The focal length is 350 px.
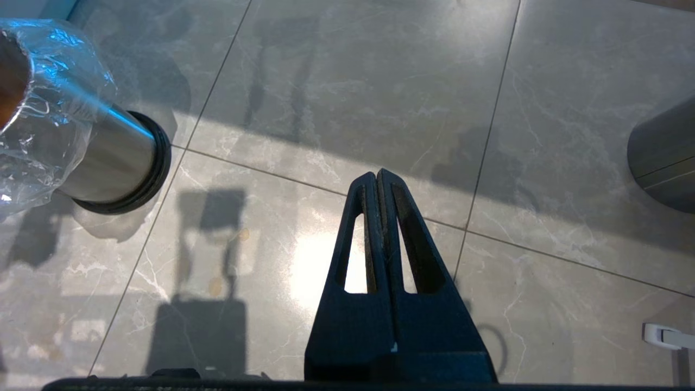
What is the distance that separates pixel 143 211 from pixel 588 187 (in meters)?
0.823

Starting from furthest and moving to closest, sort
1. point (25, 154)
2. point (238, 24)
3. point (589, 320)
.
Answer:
point (238, 24), point (589, 320), point (25, 154)

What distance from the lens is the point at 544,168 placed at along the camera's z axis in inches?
24.86

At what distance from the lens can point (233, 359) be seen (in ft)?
1.951

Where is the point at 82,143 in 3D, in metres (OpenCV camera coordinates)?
(-0.373, -0.080, 0.476)

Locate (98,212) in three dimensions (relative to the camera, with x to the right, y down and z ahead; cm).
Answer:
(-47.8, 2.2, 64.9)

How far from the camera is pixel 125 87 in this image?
0.709 metres

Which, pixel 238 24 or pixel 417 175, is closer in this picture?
pixel 417 175

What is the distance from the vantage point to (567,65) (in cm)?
67.4

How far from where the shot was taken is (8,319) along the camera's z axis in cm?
62.8

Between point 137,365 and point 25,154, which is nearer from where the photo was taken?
point 25,154

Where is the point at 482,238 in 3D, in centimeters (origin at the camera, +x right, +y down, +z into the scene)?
(23.0, 6.6, 61.0)

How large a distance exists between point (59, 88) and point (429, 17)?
25.48 inches

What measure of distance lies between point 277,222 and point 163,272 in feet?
0.741

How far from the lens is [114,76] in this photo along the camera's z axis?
71.7 centimetres

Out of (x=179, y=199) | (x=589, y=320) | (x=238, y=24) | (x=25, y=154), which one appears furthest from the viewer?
(x=238, y=24)

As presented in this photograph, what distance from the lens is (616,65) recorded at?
669 mm

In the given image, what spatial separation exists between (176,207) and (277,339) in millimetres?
310

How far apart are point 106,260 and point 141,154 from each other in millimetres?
213

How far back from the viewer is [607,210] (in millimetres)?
610

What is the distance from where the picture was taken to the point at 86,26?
739 mm

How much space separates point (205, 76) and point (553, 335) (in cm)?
80.5
